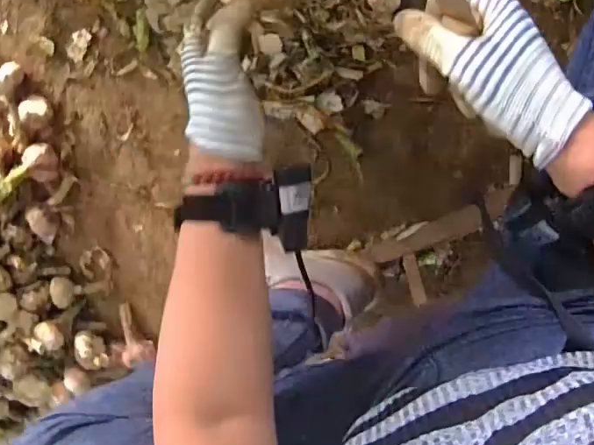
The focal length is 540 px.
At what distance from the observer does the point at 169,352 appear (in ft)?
1.218

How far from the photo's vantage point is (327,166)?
651mm

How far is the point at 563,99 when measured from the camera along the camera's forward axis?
0.285 m

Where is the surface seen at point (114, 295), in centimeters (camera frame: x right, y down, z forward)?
(-27.2, 12.0, 79.1)

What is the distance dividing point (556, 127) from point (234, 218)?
9.10 inches

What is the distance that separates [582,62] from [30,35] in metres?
0.653

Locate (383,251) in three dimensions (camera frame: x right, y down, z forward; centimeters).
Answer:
(10.7, 3.8, 66.5)

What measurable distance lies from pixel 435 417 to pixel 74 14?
61.0 centimetres

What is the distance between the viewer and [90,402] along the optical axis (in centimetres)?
46.9

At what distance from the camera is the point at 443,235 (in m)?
0.681

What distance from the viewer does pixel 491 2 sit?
0.290m

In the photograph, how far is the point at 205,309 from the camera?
1.195 ft

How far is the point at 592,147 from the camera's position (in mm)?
277

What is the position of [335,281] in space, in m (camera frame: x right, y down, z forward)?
(0.045, 0.070, 0.628)

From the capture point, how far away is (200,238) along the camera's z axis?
0.382 metres

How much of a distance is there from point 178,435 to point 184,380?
4.0 cm
